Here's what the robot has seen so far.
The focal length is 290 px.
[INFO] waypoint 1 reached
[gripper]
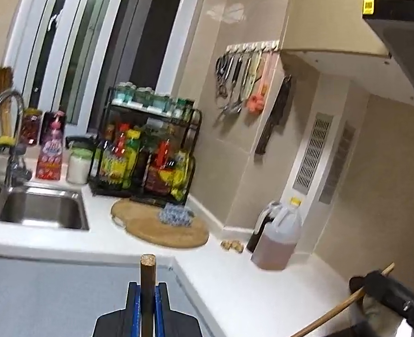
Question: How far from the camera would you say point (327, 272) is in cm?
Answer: about 95.8 centimeters

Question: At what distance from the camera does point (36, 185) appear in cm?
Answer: about 96.2 centimeters

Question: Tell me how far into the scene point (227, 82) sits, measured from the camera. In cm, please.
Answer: about 112.4 centimeters

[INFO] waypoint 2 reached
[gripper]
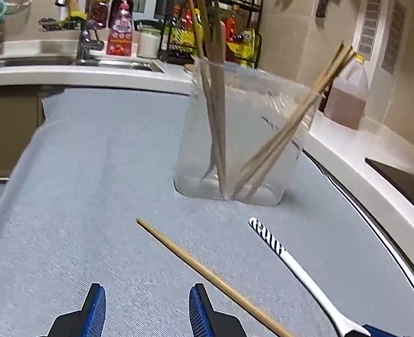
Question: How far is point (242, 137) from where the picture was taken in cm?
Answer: about 32.0 centimeters

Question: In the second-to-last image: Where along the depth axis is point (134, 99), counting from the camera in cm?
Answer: about 106.7 centimeters

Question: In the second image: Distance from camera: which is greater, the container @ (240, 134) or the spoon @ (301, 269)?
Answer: the container

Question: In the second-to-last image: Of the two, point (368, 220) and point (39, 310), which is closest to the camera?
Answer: point (39, 310)

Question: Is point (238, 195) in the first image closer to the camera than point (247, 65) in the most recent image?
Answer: yep

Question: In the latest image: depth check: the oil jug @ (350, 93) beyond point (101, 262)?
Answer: yep

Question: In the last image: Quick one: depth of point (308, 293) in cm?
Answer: about 23.7 centimeters

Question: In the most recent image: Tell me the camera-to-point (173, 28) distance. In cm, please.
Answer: about 109.2 centimeters

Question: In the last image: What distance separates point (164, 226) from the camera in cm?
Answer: about 27.0 centimeters

